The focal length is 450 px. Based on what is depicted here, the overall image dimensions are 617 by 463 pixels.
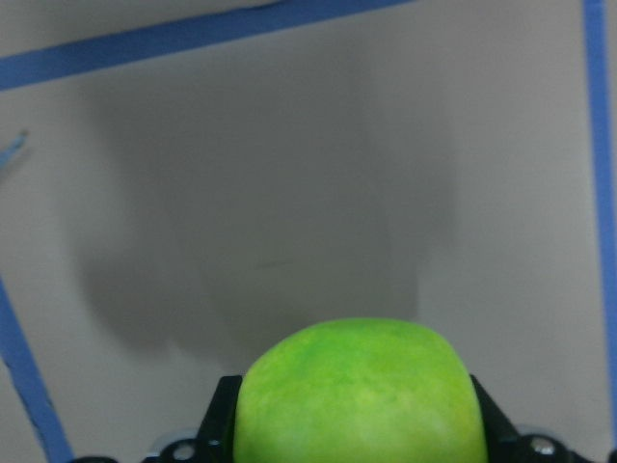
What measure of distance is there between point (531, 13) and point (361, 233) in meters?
0.114

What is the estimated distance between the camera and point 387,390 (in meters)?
0.128

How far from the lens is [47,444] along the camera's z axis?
183 mm

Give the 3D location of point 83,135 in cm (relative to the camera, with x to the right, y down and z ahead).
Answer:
(-8.1, -3.4, 15.8)

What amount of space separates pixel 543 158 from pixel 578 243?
0.156ft

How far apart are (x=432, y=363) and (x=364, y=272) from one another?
60mm

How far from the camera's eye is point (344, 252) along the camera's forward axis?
18.8 cm

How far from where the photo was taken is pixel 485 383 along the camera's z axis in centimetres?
21.9

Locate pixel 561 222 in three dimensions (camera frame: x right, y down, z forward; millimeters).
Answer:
(116, -4, 208)

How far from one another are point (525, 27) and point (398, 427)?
0.163m

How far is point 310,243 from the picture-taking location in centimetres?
18.4

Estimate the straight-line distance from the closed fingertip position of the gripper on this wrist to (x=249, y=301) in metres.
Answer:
0.054

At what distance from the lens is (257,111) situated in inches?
6.66

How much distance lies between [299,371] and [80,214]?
0.099m

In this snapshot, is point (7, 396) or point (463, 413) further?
point (7, 396)

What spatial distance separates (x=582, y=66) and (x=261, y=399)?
18.9cm

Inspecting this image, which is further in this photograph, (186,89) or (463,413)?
(186,89)

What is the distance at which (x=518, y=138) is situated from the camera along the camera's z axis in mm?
193

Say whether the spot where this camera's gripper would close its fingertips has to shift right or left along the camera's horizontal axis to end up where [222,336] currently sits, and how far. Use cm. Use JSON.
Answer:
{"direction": "left", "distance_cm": 5.0}

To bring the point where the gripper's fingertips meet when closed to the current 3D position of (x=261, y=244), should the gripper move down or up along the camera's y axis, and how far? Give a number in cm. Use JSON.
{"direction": "up", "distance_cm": 5.3}

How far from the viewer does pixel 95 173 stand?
0.162 meters

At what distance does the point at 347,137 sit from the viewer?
177 millimetres

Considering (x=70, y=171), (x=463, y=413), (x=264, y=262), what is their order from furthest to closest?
(x=264, y=262) → (x=70, y=171) → (x=463, y=413)

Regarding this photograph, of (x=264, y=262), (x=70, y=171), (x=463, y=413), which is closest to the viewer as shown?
(x=463, y=413)

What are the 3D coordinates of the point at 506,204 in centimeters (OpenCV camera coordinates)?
(8.7, -1.2, 19.9)

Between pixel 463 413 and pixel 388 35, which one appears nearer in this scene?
pixel 463 413

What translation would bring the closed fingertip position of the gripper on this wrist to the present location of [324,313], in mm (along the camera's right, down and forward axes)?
(-7, -23, 32)
